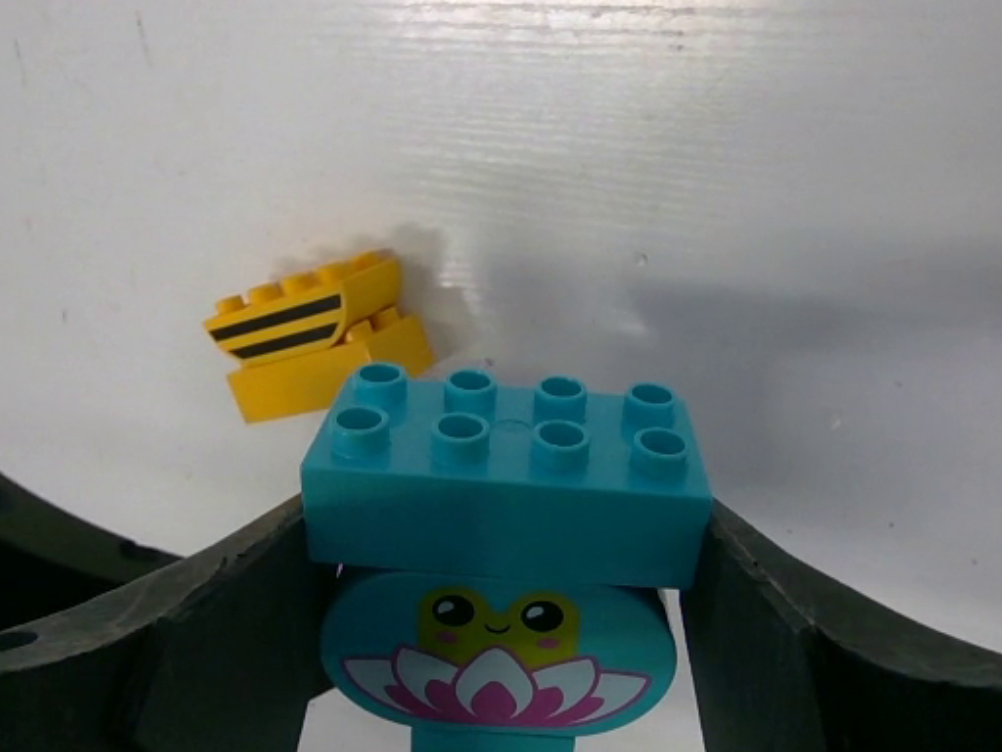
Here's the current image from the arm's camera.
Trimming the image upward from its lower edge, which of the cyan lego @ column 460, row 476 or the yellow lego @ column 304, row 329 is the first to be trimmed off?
The cyan lego
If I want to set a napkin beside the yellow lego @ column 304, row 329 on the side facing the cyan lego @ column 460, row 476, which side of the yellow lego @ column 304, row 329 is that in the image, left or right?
Right
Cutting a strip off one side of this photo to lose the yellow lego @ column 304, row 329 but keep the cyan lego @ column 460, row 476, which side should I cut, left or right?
Left
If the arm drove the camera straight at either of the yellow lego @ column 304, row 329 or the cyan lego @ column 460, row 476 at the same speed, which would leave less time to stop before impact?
The cyan lego
